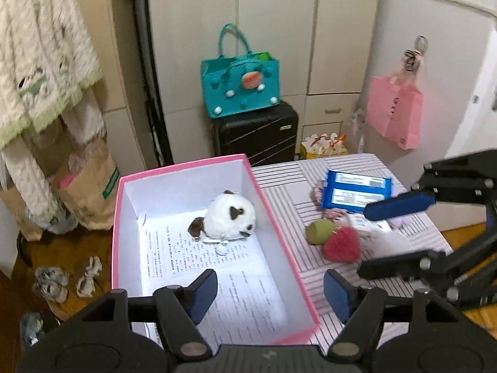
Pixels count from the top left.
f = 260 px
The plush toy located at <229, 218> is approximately 8.1 cm in width.
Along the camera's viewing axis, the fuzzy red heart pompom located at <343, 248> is 38.8 cm out.
